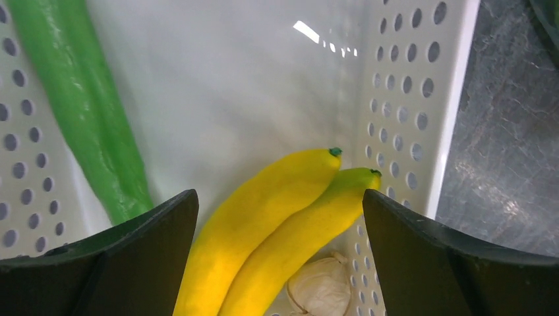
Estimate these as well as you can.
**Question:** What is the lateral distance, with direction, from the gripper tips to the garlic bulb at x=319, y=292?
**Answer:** That's 0.026 m right.

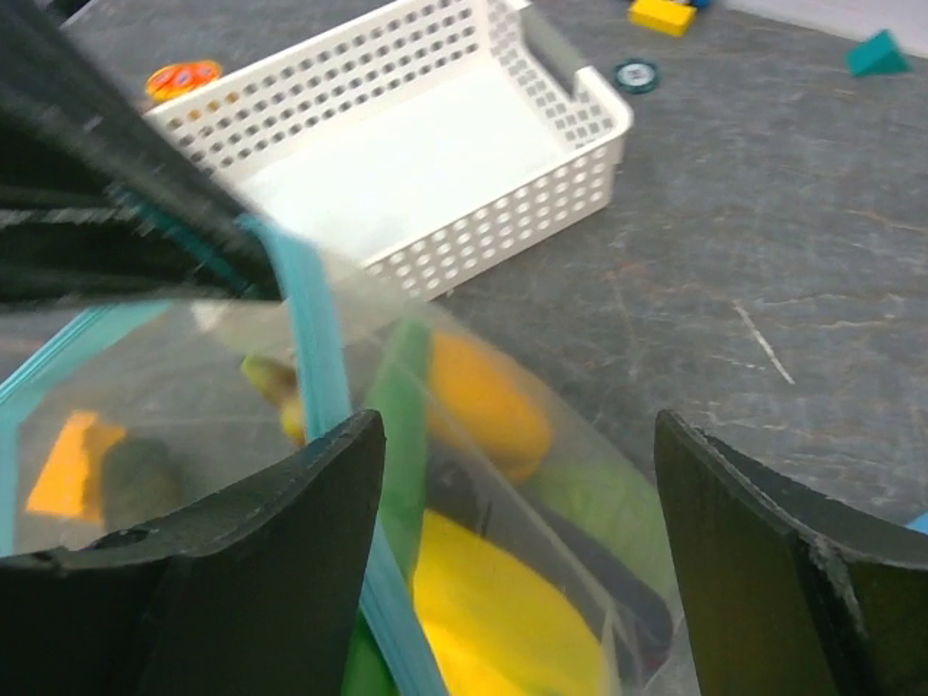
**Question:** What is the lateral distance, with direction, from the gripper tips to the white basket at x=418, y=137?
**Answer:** That's 0.087 m left.

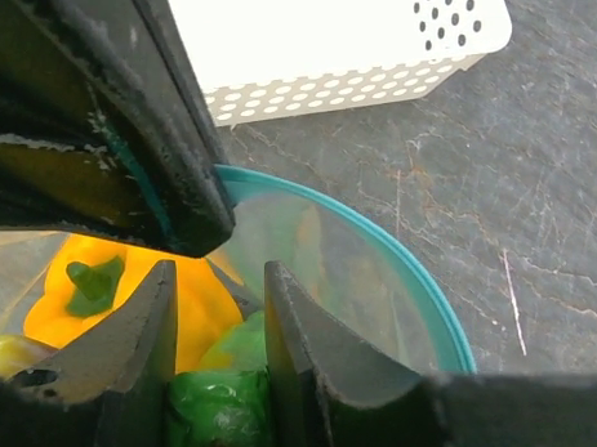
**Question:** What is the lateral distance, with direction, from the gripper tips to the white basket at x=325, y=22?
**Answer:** That's 0.069 m right.

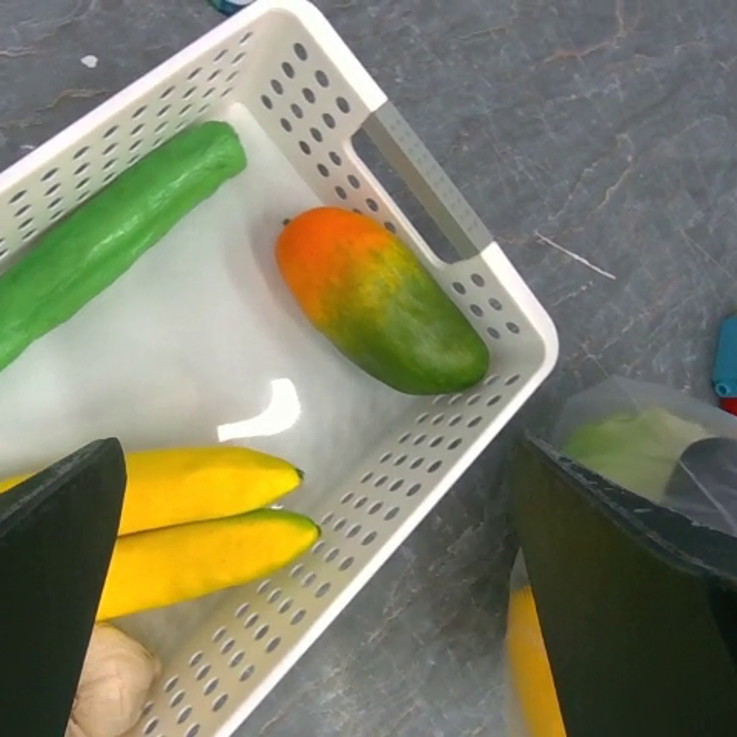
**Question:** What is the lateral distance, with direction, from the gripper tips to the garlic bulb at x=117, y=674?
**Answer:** That's 0.084 m left.

